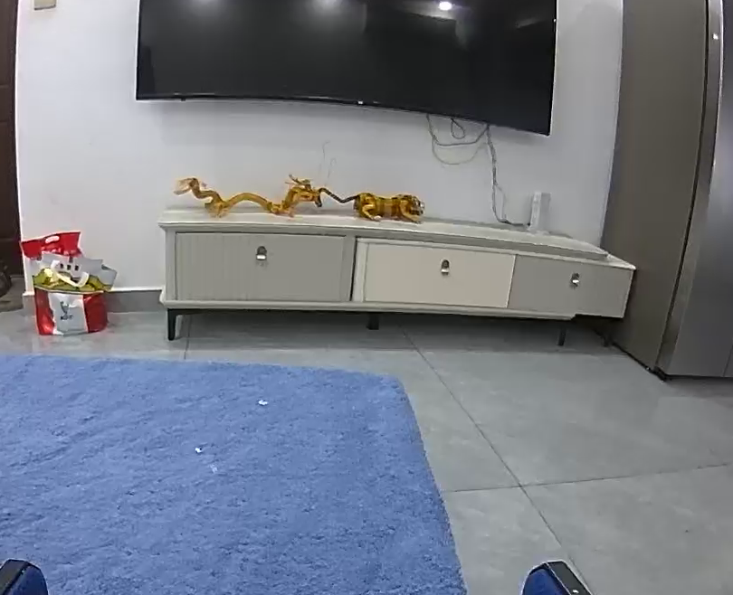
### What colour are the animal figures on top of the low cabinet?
Golden yellow-orange

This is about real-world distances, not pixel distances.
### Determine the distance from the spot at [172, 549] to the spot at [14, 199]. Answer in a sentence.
Measured in 3D, the distance from the spot at [172, 549] to the spot at [14, 199] is 268.2 cm.

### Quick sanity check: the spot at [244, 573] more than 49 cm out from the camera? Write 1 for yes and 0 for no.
0

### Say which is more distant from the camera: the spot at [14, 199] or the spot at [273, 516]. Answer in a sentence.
Looking at the spot at [14, 199] and the spot at [273, 516], the one further back is the spot at [14, 199].

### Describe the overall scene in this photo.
This is a room with a large dark television on a white wall above a low, pale cabinet with decorative figures on top. A soft rug covers part of the grey tiled floor, and a colourful bag stands against the wall to the left. A tall grey-brown appliance or cupboard is on the right, and the tips of the gripper show at the bottom edge.

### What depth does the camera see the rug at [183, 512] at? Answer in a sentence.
In camera coordinates, the rug at [183, 512] has a depth of 34.0 cm.

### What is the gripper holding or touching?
Nothing

